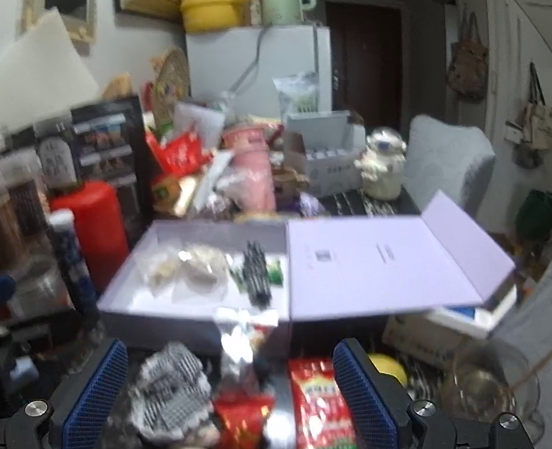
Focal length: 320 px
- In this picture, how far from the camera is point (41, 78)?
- 45.3 centimeters
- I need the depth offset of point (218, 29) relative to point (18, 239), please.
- 71.2 centimeters
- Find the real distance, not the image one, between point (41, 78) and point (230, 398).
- 62.9 centimeters
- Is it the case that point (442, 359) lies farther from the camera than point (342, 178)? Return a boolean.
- False
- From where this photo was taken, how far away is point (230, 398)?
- 25.3 centimeters
